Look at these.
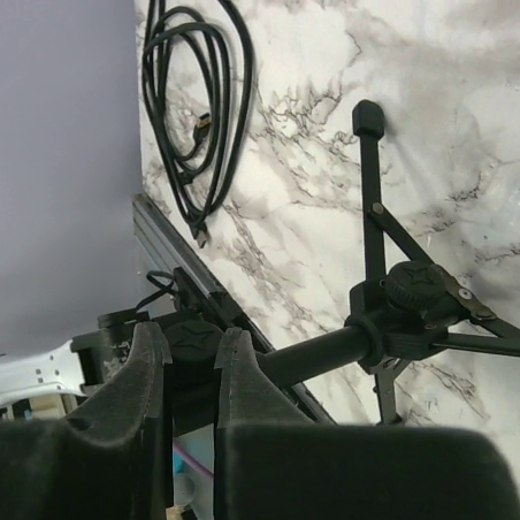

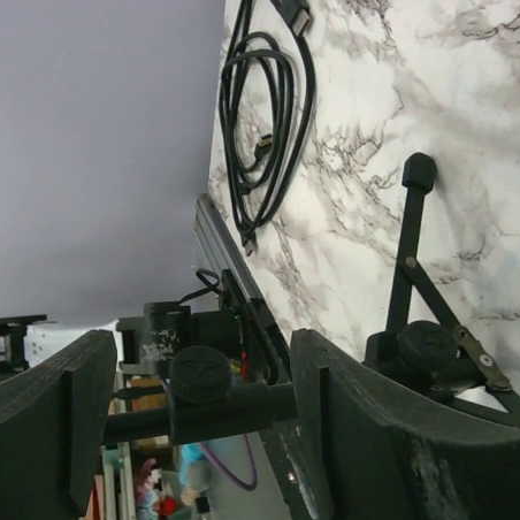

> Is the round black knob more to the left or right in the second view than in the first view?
left
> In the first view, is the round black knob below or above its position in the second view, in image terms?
above
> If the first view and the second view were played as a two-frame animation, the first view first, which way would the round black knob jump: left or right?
left
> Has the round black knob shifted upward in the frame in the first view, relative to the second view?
yes
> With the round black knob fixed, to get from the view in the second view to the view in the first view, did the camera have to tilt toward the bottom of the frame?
yes
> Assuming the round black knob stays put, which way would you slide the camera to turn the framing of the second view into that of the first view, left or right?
left
